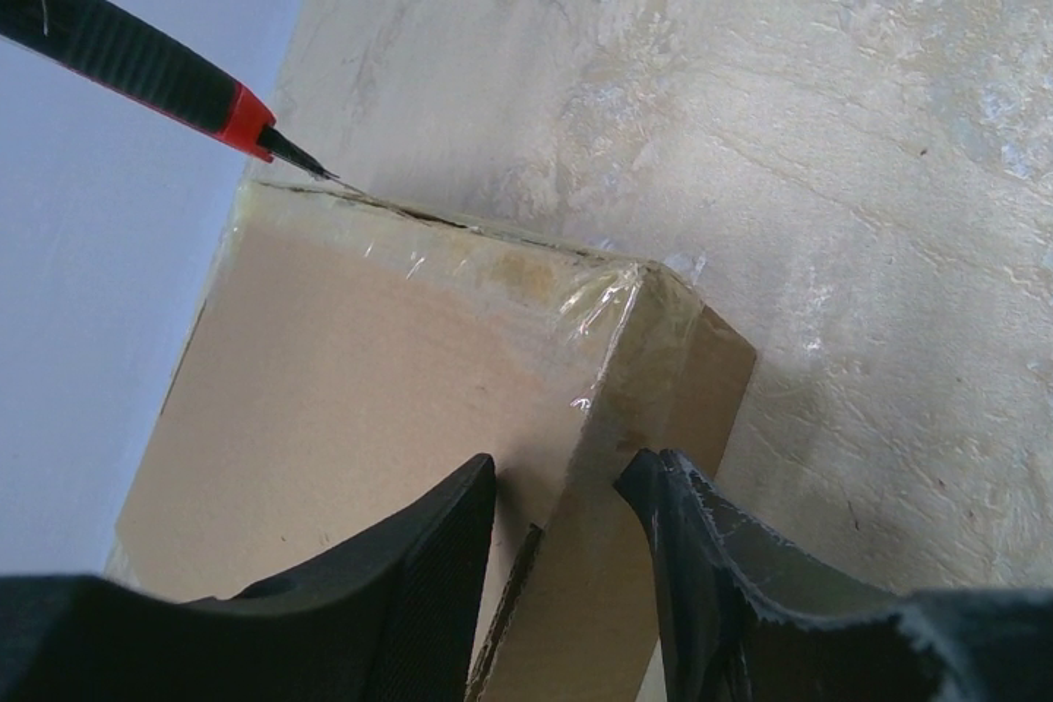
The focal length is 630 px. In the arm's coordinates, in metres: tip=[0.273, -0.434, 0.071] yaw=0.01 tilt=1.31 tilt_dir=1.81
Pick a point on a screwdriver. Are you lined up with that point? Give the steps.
Screwdriver: pixel (81, 32)
Spot straight below the gripper: (580, 459)
Gap right in the image ≈ -0.049 m
Gap up in the image ≈ 0.078 m
Image right, in the arm's axes = (cos(yaw), sin(yaw)) = (cos(0.01), sin(0.01)) = (1.000, 0.010)
Image up, in the arm's axes = (-sin(yaw), cos(yaw)) = (-0.010, 1.000)
Move = gap right × image right + gap up × image up = -0.049 × (1.000, 0.010) + 0.078 × (-0.010, 1.000) = (-0.050, 0.078) m
Goal = tip + move = (0.273, -0.434) + (-0.050, 0.078) = (0.223, -0.356) m
Length of the move = √((-0.050)² + 0.078²) = 0.093 m
Lined up (within 0.02 m)? 0.093 ≥ 0.02, so no
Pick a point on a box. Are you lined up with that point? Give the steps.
Box: pixel (416, 340)
Spot straight below the gripper: (580, 459)
Gap right in the image ≈ -0.054 m
Gap up in the image ≈ 0.040 m
Image right, in the arm's axes = (cos(yaw), sin(yaw)) = (cos(0.01), sin(0.01)) = (1.000, 0.010)
Image up, in the arm's axes = (-sin(yaw), cos(yaw)) = (-0.010, 1.000)
Move = gap right × image right + gap up × image up = -0.054 × (1.000, 0.010) + 0.040 × (-0.010, 1.000) = (-0.054, 0.039) m
Goal = tip + move = (0.273, -0.434) + (-0.054, 0.039) = (0.219, -0.395) m
Length of the move = √((-0.054)² + 0.039²) = 0.067 m
Lined up (within 0.02 m)? 0.067 ≥ 0.02, so no
